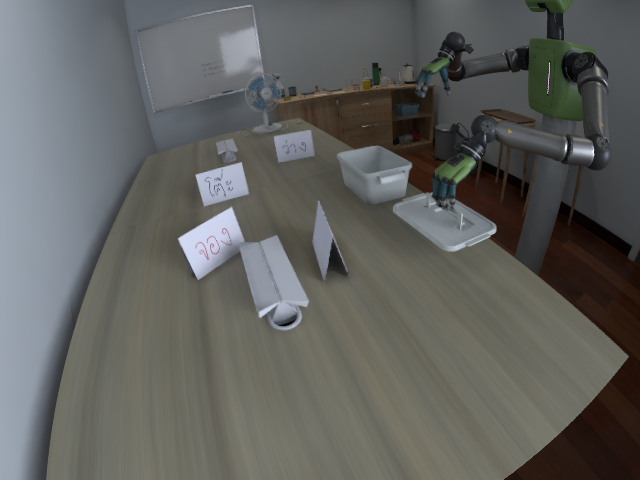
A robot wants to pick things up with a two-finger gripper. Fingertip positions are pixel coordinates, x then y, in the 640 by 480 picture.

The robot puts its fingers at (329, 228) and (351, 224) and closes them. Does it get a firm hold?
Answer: No

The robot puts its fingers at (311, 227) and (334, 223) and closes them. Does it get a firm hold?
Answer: Yes

